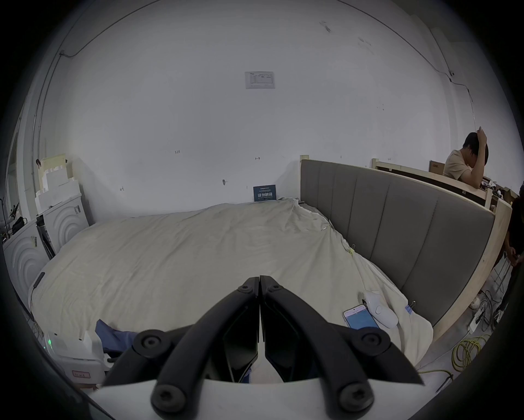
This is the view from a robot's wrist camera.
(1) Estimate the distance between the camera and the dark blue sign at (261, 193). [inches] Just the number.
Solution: 48.1
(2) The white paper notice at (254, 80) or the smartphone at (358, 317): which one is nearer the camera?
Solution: smartphone
